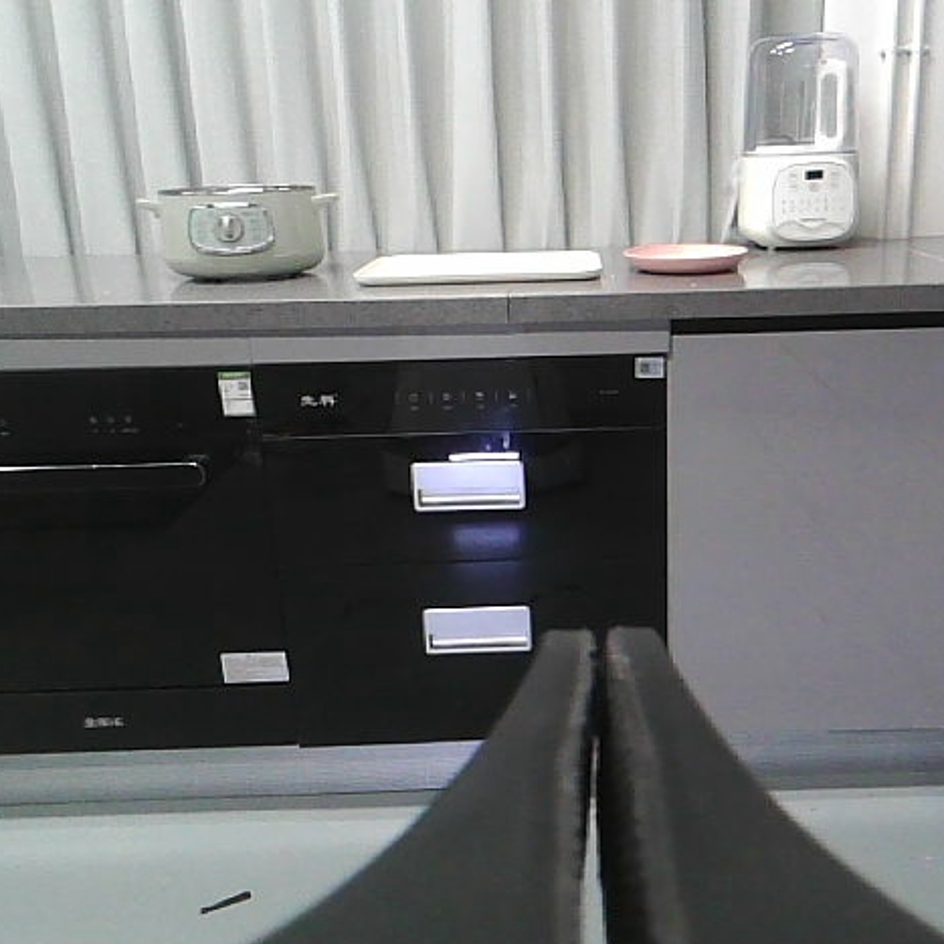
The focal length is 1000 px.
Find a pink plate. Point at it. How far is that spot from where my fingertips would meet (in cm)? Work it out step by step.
Where the fingertips would meet: pixel (604, 703), depth ≈ 12.0 cm
Pink plate: pixel (657, 257), depth ≈ 160.5 cm
Forward = object depth - fingertip depth = 160.5 - 12.0 = 148.5 cm
Right of the fingertips ≈ 8.7 cm
Down from the fingertips ≈ -34.4 cm
Total distance = sqrt(forward^2 + right^2 + down^2) = sqrt(148.5^2 + 8.7^2 + (-34.4)^2) = 152.7 cm
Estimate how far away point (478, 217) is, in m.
1.956
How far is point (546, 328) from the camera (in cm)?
140.1
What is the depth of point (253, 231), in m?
1.509
